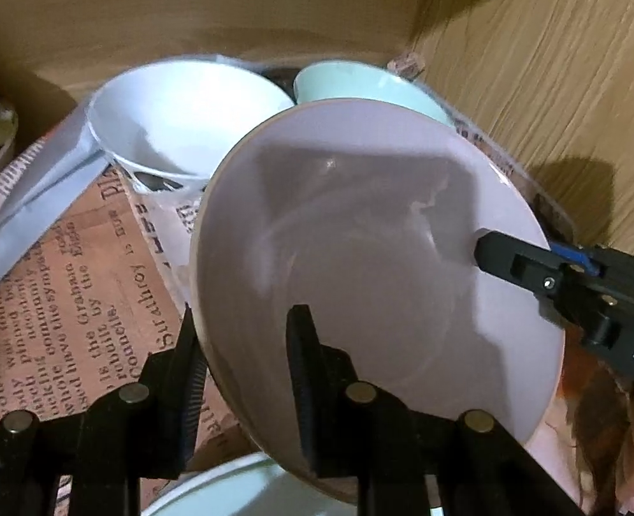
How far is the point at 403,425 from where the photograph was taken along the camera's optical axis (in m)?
0.074

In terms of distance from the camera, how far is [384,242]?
196 millimetres

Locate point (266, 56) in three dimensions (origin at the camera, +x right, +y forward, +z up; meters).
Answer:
(-0.043, 0.336, 0.191)

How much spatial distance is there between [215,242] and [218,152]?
0.185m

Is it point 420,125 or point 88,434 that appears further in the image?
point 420,125

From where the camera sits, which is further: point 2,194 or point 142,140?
point 142,140

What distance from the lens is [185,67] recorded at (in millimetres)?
274

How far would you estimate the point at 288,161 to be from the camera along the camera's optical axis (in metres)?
0.156

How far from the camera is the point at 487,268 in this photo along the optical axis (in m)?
0.172

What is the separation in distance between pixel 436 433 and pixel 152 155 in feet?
0.872

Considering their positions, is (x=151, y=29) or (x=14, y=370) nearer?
(x=14, y=370)

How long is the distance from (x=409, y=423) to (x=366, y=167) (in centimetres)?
12.9

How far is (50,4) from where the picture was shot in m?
0.188

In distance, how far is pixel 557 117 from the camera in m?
0.290

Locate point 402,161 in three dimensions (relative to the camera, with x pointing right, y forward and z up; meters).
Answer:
(0.042, 0.182, 0.045)

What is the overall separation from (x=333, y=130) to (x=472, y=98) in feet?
0.904

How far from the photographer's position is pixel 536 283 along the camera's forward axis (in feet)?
0.496
